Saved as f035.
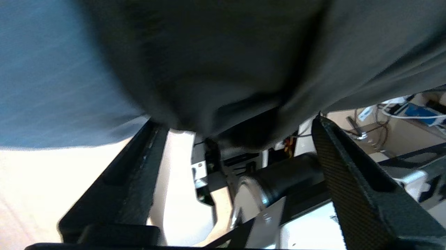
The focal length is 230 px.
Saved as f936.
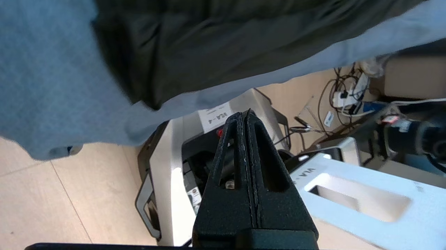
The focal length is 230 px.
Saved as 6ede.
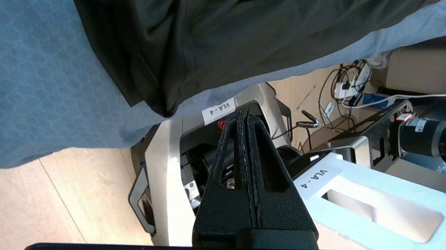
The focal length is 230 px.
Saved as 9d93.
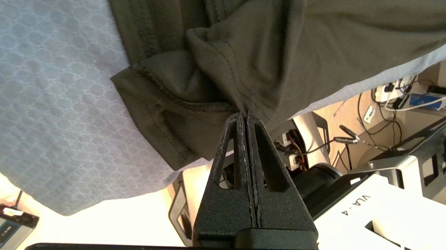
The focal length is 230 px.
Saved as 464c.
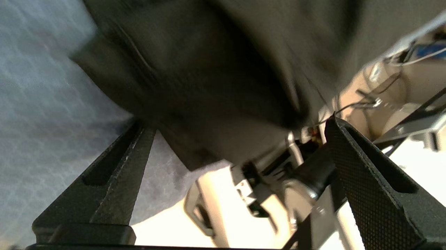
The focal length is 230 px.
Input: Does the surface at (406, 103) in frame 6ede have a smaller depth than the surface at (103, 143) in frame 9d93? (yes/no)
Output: No
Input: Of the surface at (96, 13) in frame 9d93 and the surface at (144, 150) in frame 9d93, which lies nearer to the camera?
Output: The surface at (96, 13) in frame 9d93
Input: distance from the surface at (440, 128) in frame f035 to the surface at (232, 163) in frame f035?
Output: 125.6 centimetres
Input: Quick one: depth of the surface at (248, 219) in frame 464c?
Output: 65.7 centimetres
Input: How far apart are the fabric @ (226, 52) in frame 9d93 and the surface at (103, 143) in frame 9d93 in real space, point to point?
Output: 9.9 centimetres
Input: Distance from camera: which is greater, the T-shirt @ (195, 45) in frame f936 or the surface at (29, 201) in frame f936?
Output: The surface at (29, 201) in frame f936
